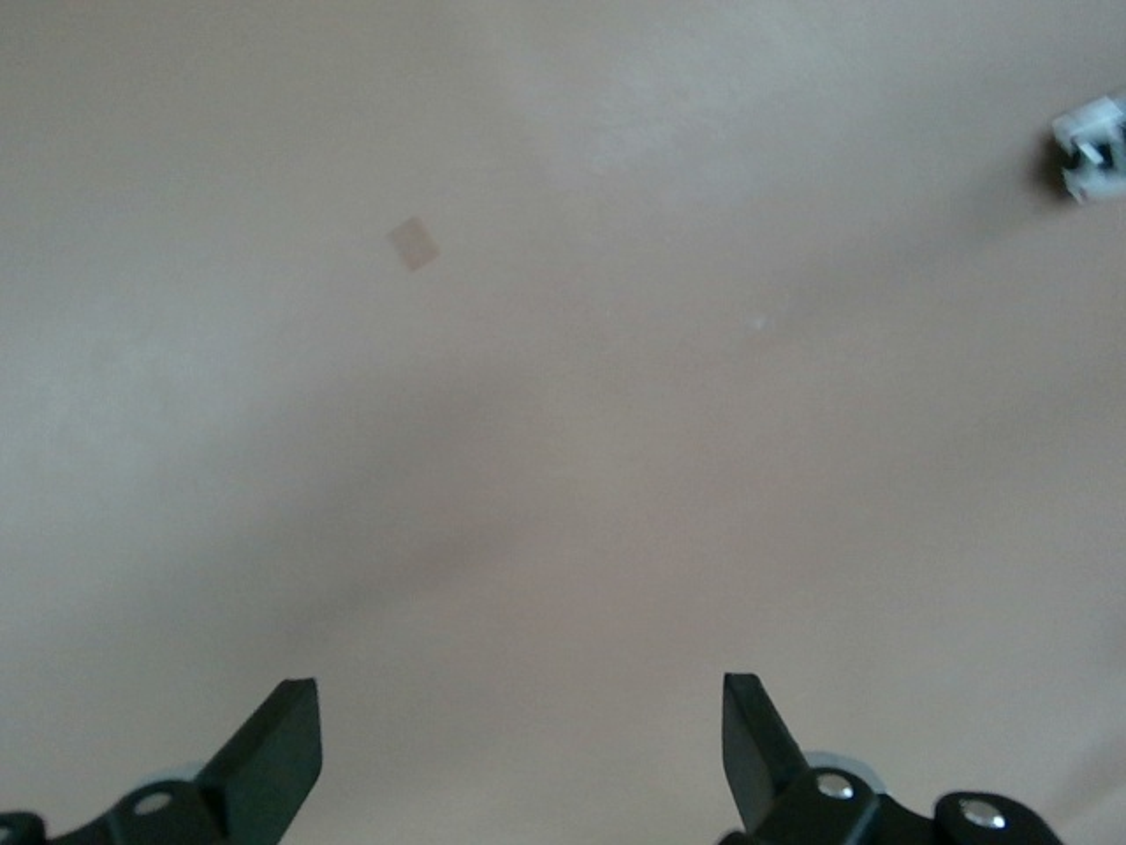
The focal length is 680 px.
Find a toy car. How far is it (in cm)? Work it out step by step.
Location: (1088, 132)
Endpoints: (1089, 104), (1089, 201)
Apparent size = 201 - 104 = 97 px
Physical size ≈ 6.3 cm
Depth = focal length * physical size / apparent size = 680 * 6.3 / 97 = 44.2 cm
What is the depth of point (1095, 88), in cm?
45.4
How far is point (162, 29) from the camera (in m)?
0.411
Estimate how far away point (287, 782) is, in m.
0.134
